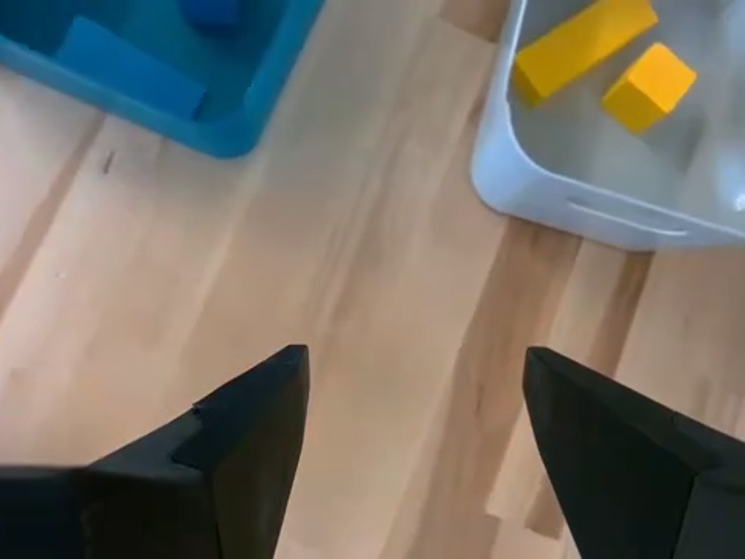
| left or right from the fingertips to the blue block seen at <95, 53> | left |
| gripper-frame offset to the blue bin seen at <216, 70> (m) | 0.100 left, 0.072 up and 0.199 forward |
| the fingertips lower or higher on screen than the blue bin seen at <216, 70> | lower |
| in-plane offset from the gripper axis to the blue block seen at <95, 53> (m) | 0.151 left and 0.078 up |
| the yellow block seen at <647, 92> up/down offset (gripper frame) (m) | 0.061 up |
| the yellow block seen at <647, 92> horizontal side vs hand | right |
